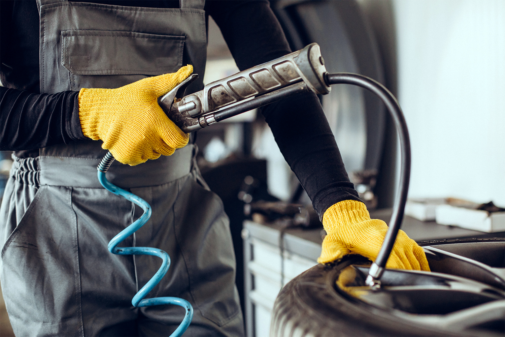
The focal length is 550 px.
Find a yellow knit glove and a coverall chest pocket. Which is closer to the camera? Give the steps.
Yellow knit glove: at (133, 119), depth ≈ 89.8 cm
Coverall chest pocket: at (118, 57), depth ≈ 99.4 cm
Depths: 89.8 < 99.4
Closer: yellow knit glove
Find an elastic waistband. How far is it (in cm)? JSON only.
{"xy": [113, 175], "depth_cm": 99.1}
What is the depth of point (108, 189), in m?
0.97
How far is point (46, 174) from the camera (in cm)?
98.0
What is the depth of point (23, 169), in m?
1.02
